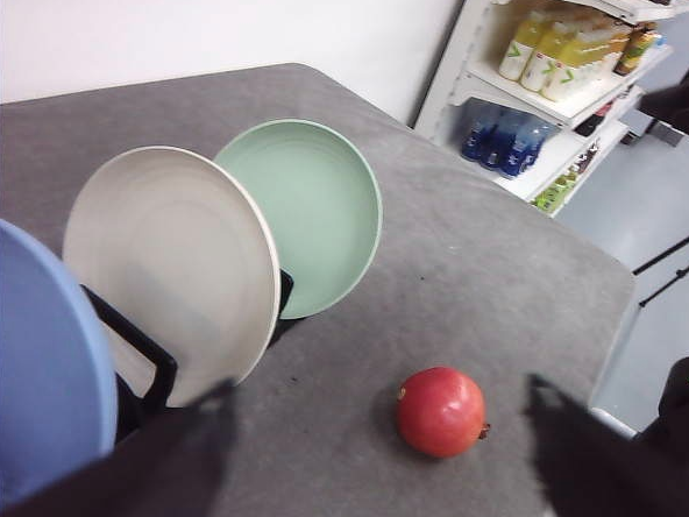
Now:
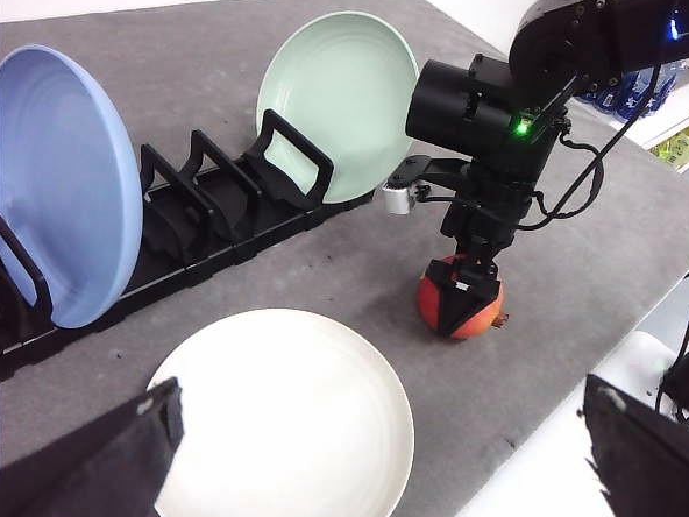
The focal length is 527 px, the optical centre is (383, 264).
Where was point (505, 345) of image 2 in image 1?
[486, 450]
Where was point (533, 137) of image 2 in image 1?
moved
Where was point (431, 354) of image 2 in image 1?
[419, 477]
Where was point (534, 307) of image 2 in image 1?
[502, 401]
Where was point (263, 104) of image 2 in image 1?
hidden
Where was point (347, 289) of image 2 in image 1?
[320, 415]
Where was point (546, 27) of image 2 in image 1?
moved
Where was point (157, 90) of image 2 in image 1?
[65, 199]
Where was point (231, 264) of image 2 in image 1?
hidden
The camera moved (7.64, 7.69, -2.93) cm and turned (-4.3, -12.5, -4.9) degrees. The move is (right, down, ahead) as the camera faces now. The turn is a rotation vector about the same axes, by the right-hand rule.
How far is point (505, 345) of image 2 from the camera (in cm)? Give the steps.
Same point in image 1: (486, 450)
Lens distortion: small
Corrected for the turn = (486, 450) rotated by (4.3, 12.5, 4.9) degrees = (593, 431)
Parallax in x = 593 − 505 = 88 px
Pixels from centre = 593 − 383 = 210 px
Depth = (focal length × move right − pixels from centre × move ahead) / parallax = (527 × 7.64 − 210 × (-2.93)) / 88 = (4026.28 − (-615.3)) / 88 = 4641.58 / 88 = 52.7 cm
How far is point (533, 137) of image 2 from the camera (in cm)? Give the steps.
Same point in image 1: it moved, so can't triangulate
Depth by eye ≈ 38.0 cm
